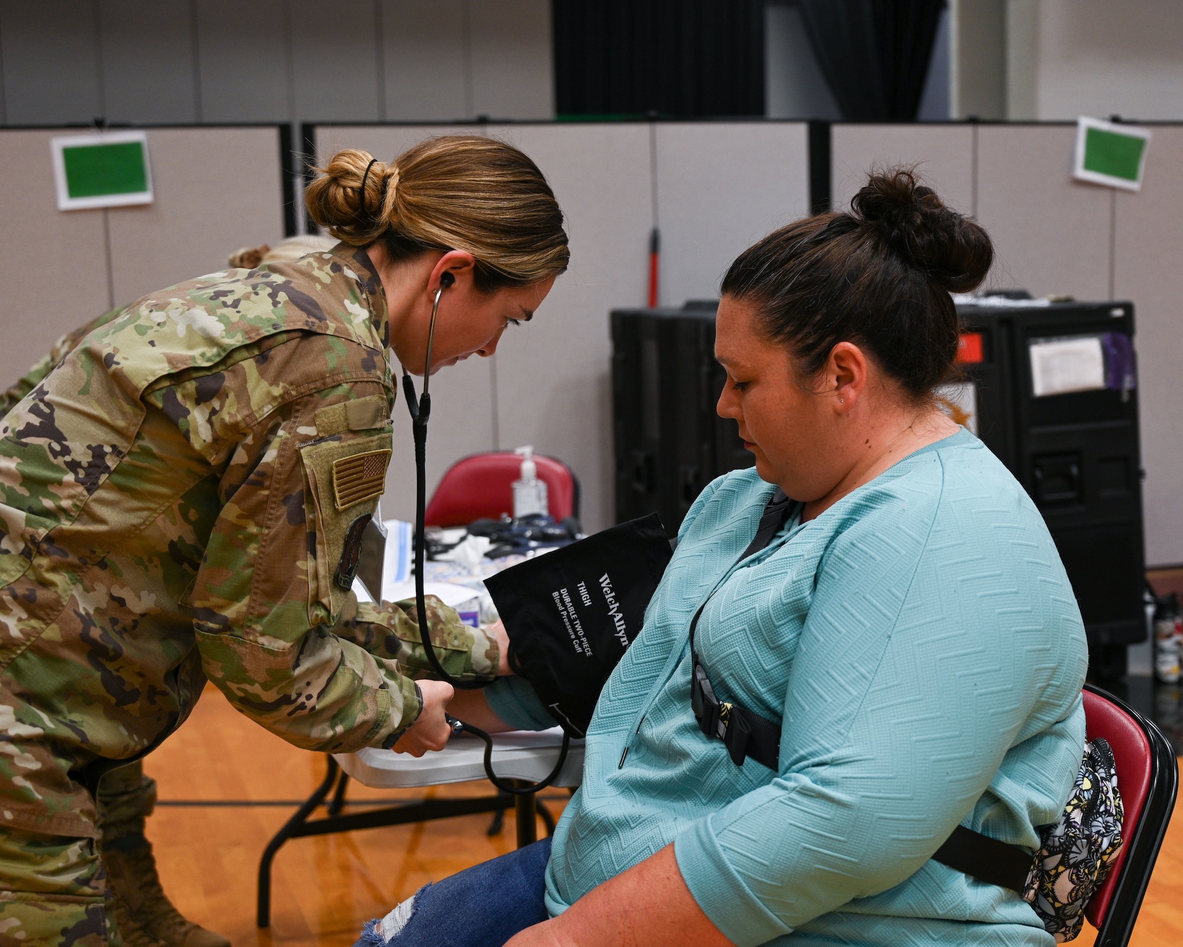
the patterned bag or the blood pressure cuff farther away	blood pressure cuff
